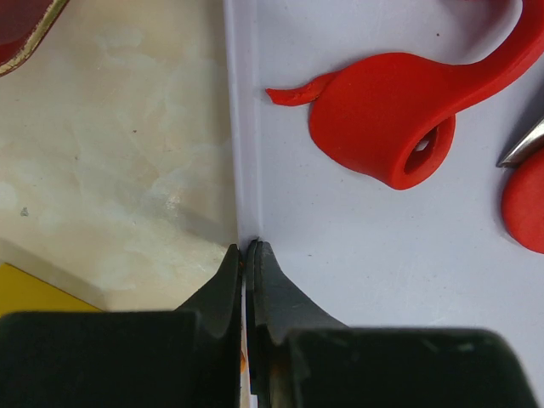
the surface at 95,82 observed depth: 4.7 inches
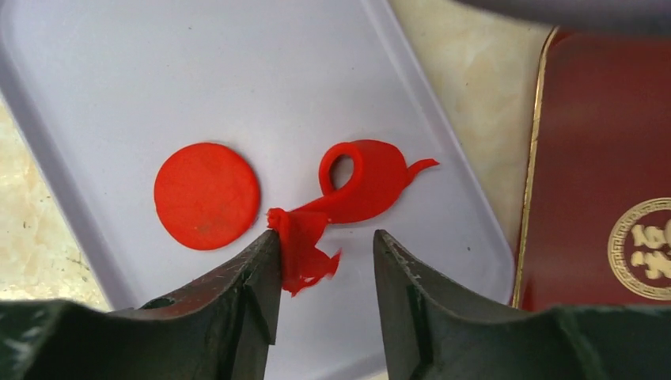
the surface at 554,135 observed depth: 7.3 inches
